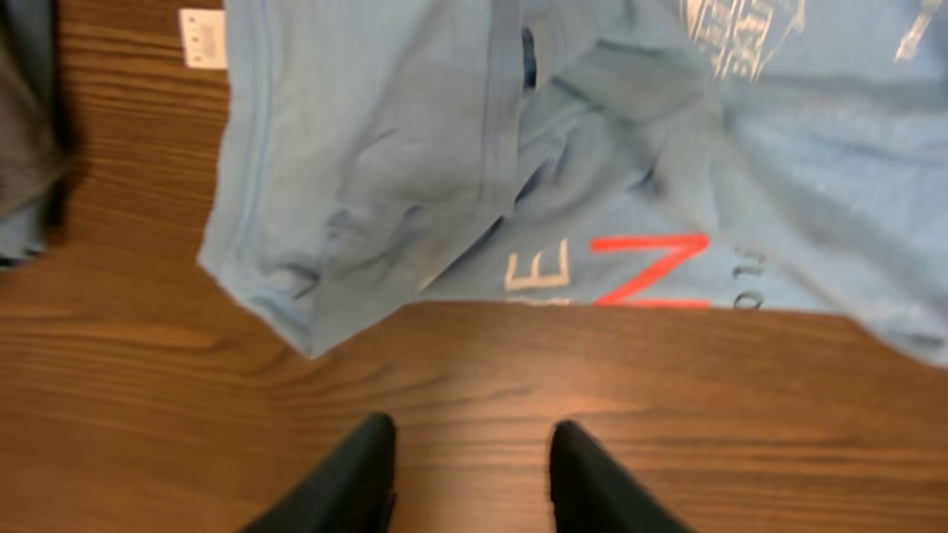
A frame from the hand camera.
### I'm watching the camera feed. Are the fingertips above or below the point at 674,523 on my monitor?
Above

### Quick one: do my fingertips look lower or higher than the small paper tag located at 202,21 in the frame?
Lower

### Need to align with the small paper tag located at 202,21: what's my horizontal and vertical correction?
Left 0.131 m, up 0.078 m

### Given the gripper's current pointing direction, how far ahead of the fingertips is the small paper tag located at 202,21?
0.188 m

